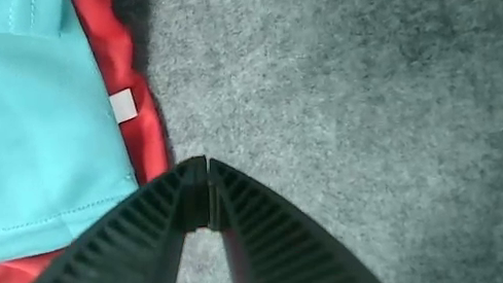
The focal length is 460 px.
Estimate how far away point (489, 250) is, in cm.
19.3
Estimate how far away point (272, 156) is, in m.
0.210
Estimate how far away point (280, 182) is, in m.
0.210
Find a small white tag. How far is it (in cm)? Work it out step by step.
Pixel: (122, 101)
Opposite edges: (119, 93), (128, 119)
Span in the image = √((128 − 119)² + (119 − 93)²) = 28 px
Actual span ≈ 1.3 cm
Depth = focal length × actual span ÷ span in the image = 460 × 1.3 ÷ 28 = 21.4 cm
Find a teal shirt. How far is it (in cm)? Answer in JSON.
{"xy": [16, 157], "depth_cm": 19.6}
